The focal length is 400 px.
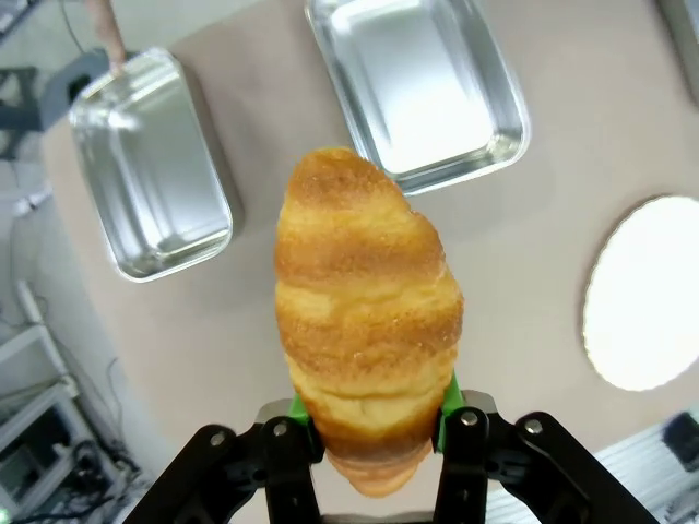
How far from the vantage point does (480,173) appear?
0.924ft

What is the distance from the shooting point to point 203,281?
0.376 meters

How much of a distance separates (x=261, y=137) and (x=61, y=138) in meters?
0.246

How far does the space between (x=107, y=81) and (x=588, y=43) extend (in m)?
0.444

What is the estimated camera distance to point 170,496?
0.076 meters

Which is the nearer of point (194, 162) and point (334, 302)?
point (334, 302)

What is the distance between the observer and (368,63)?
0.308 metres

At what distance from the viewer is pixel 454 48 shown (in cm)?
29.6

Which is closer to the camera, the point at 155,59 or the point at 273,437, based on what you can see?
the point at 273,437

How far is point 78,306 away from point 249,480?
171.5 centimetres

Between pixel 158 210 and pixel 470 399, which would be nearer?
pixel 470 399

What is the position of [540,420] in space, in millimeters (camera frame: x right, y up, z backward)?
(53, -43, -96)

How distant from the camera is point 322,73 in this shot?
316 mm

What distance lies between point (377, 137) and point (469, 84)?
3.68 inches

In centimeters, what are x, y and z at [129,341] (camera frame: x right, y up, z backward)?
(-25.3, -8.4, -40.3)

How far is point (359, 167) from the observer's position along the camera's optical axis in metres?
0.103

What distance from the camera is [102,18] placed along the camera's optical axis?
217mm
